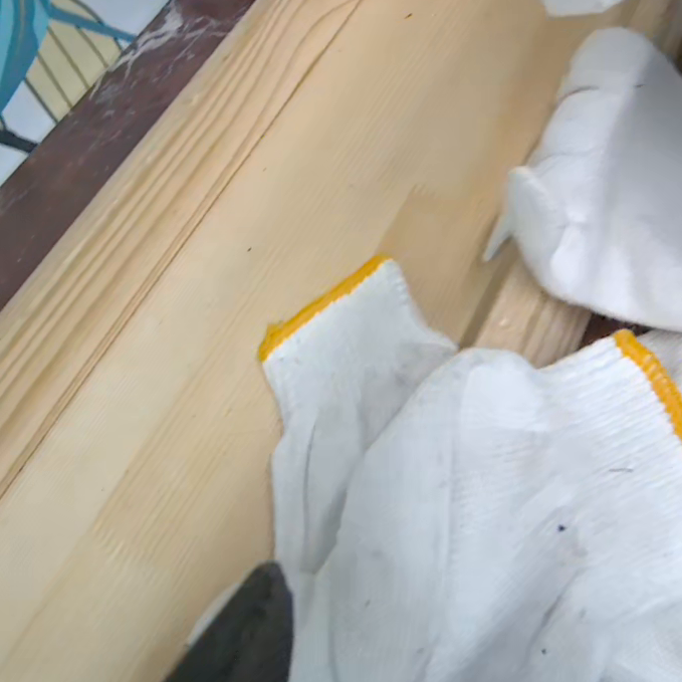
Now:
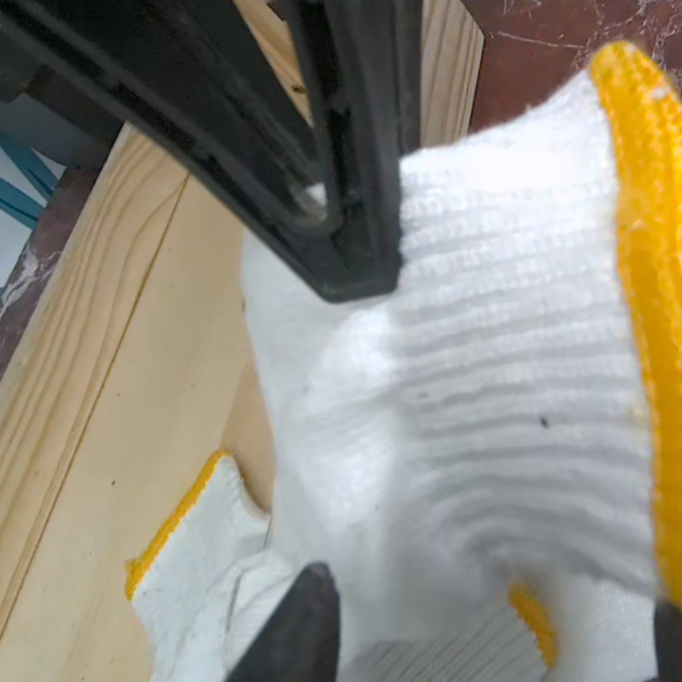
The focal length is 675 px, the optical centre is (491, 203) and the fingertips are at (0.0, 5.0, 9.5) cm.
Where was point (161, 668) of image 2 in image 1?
[295, 434]
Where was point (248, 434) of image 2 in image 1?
[410, 248]
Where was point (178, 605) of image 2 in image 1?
[318, 382]
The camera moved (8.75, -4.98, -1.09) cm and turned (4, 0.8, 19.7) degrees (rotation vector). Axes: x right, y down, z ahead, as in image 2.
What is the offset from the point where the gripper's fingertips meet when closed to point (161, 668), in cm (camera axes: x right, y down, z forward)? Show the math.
Match in image 1: (295, 434)
Lens distortion: small
Corrected for the turn = (295, 434) rotated by (-4, -0.8, -19.7) degrees = (380, 545)
Parallax in x = 380 - 161 = 219 px
Pixels from centre = 380 - 491 = -111 px
Depth = (focal length × move right - pixels from centre × move ahead) / parallax = (675 × 8.75 - (-111) × (-1.09)) / 219 = (5906.25 - 120.99) / 219 = 5785.26 / 219 = 26.4 cm
Right of the camera ≈ -13.0 cm
Down from the camera ≈ 17.1 cm
From the fingertips = (right, down, depth) - fingertips = (-13.0, 17.1, 26.4) - (0.0, 5.0, 9.5) = (-13.0, 12.1, 16.9) cm
Is that point where the fingertips would close? no
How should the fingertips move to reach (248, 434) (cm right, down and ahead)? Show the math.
Match in image 1: (410, 248)
Lens distortion: small
Corrected for the turn = (410, 248) rotated by (-4, -0.8, -19.7) degrees = (428, 321)
Parallax in x = 428 - 248 = 180 px
Pixels from centre = 428 - 491 = -63 px
Depth = (focal length × move right - pixels from centre × move ahead) / parallax = (675 × 8.75 - (-63) × (-1.09)) / 180 = (5906.25 - 68.67) / 180 = 5837.58 / 180 = 32.4 cm
Right of the camera ≈ -11.7 cm
Down from the camera ≈ 10.4 cm
From the fingertips = (right, down, depth) - fingertips = (-11.7, 10.4, 32.4) - (0.0, 5.0, 9.5) = (-11.7, 5.4, 22.9) cm
Is that point where the fingertips would close? no
